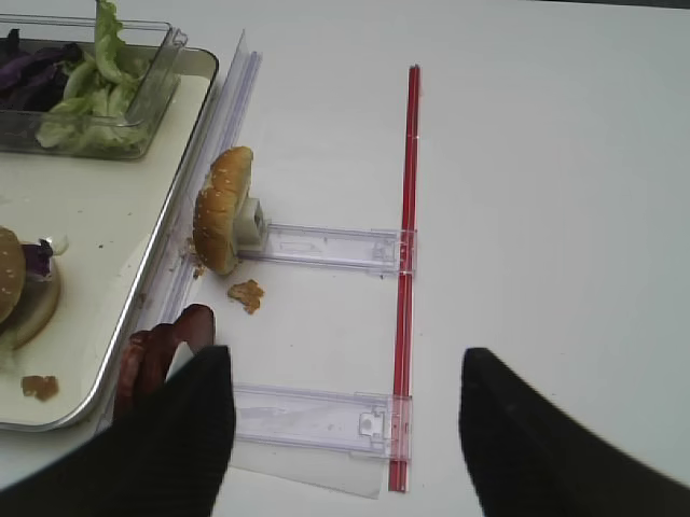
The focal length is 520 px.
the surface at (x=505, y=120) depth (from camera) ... 0.49 m
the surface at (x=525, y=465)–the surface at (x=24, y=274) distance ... 0.35 m
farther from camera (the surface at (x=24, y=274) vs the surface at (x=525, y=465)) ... The surface at (x=24, y=274)
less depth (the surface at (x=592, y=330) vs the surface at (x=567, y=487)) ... The surface at (x=567, y=487)
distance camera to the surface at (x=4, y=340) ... 0.34 m
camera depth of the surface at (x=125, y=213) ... 0.42 m
